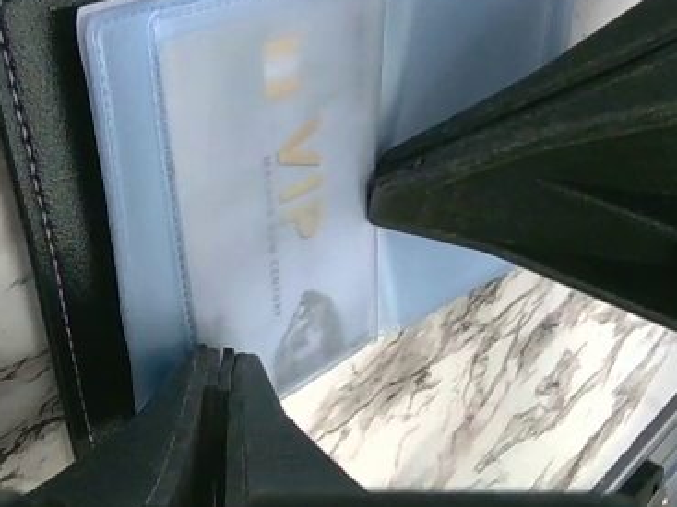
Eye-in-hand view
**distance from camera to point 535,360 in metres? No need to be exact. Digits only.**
0.29

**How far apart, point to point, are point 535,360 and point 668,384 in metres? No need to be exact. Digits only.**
0.19

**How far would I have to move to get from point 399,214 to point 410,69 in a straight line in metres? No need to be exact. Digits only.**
0.03

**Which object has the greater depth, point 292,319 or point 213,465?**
point 292,319

